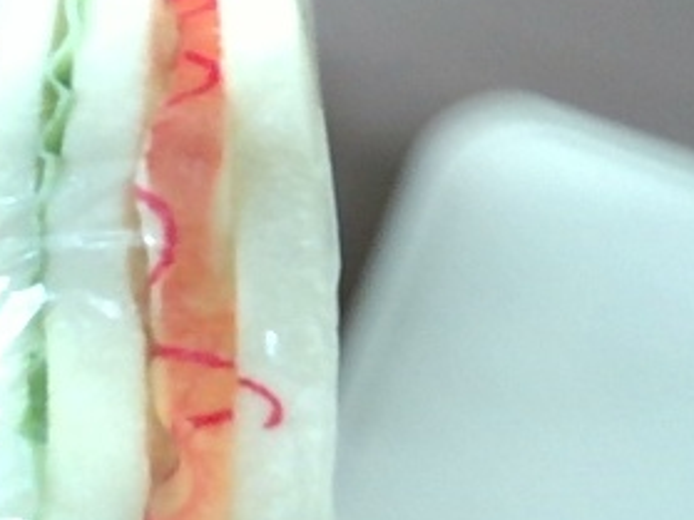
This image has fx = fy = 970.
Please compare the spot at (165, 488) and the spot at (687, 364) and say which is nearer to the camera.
the spot at (165, 488)
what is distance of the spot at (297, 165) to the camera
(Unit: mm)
133 mm
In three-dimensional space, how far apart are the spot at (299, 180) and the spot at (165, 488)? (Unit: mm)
45 mm
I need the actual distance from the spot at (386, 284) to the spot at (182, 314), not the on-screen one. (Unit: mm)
213 mm
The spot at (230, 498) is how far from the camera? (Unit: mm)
117 mm
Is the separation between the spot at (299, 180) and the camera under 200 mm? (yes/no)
yes
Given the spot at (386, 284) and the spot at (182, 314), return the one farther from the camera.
the spot at (386, 284)
